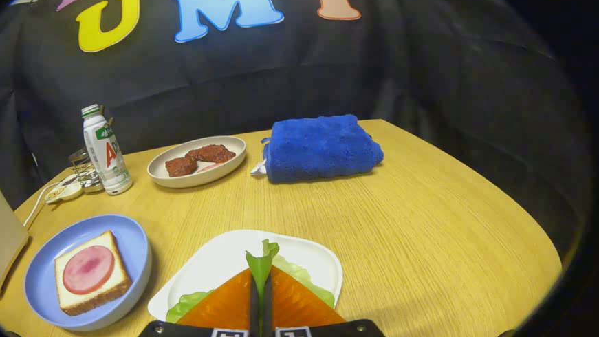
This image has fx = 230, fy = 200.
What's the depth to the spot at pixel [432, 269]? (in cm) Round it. 17 cm or so.
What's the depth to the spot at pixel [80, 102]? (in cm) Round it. 50 cm or so.
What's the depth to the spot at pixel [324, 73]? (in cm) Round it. 68 cm or so.
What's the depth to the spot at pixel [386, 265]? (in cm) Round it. 18 cm or so.
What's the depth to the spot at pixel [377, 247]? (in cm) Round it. 21 cm or so.
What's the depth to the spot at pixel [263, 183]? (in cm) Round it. 36 cm or so.
